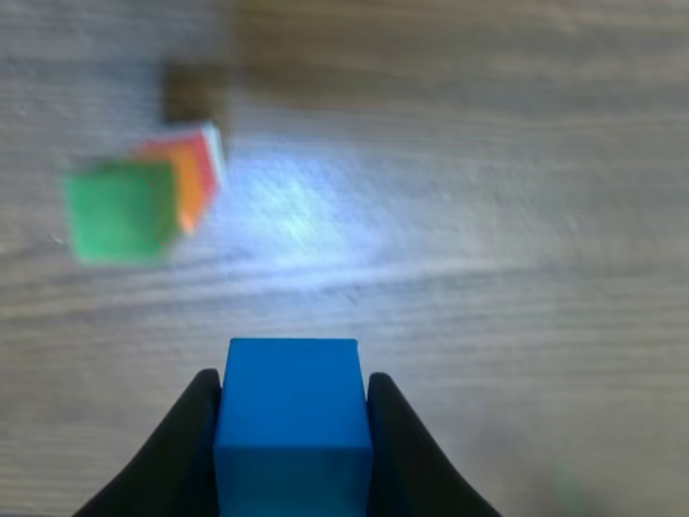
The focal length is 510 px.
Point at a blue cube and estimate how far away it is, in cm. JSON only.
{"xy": [294, 453], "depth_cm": 7.9}
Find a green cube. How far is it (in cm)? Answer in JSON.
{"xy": [119, 193], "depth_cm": 14.2}
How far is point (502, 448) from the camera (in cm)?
30.4
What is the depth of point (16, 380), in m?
0.295
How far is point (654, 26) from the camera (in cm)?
21.8
